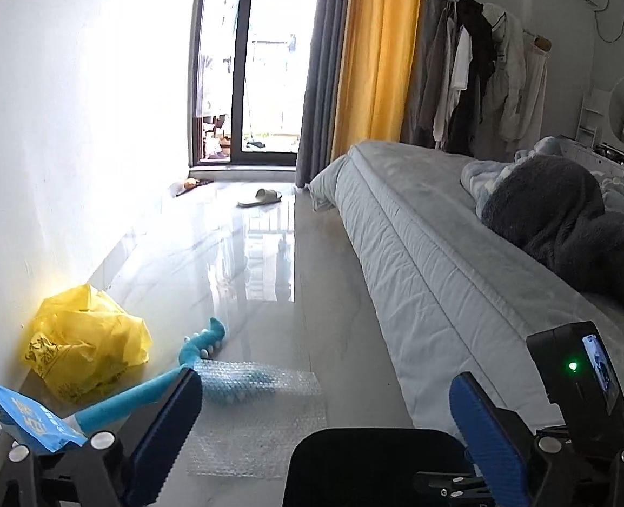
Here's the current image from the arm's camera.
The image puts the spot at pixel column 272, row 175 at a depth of 7 ft.
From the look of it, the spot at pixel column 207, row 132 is 7 ft from the camera.
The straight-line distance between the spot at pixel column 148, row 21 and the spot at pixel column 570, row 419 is 6 ft.
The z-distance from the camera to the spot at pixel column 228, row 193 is 6 ft.
